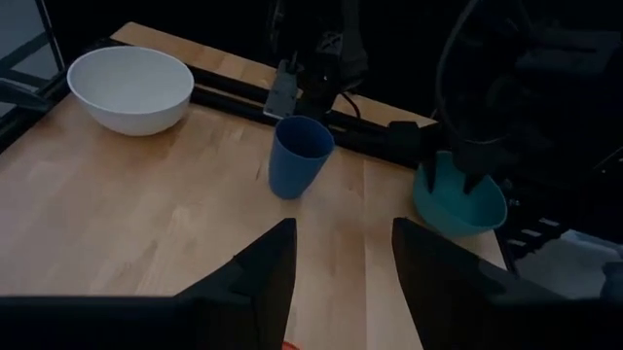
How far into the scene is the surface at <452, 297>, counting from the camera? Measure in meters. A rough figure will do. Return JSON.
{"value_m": 0.07}

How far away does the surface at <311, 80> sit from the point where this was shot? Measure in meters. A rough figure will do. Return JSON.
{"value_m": 0.50}

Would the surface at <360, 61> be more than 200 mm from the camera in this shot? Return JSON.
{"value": true}

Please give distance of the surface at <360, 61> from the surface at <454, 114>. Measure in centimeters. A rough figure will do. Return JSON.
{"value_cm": 16}

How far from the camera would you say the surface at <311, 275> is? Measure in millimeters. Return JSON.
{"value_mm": 395}

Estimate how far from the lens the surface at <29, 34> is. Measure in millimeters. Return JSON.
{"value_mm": 1664}

